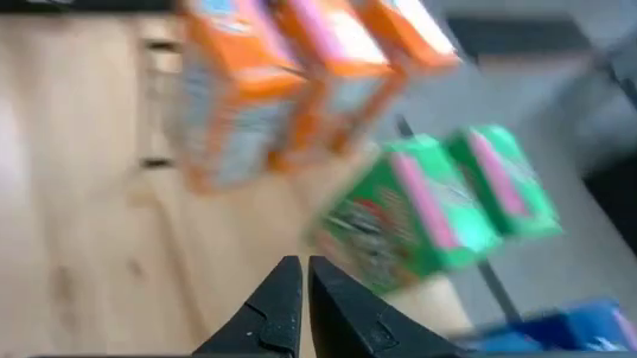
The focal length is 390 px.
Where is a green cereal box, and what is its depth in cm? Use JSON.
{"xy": [402, 230], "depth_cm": 20.8}
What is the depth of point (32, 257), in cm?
37.4
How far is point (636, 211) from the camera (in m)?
1.962
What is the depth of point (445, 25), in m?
2.346
